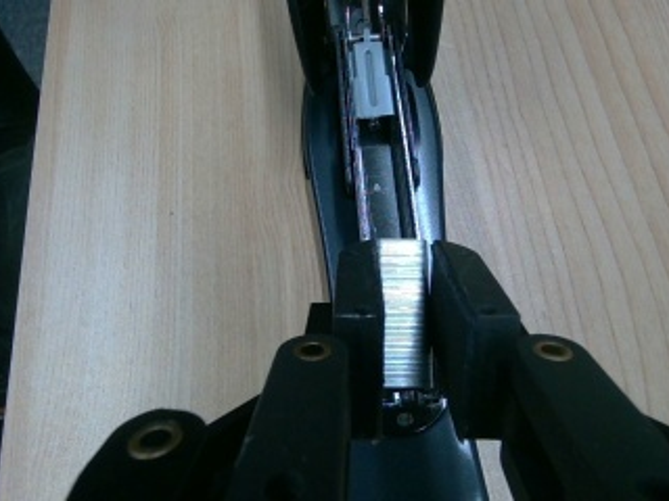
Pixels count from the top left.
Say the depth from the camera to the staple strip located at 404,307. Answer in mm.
96 mm.
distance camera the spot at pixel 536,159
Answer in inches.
6.9 in.
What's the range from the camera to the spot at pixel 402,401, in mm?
133 mm.
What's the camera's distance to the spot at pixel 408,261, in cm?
10.0 cm.
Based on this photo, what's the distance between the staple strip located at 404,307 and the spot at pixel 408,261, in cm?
1.1 cm.
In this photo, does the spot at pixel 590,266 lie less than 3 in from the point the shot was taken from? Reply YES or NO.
NO.
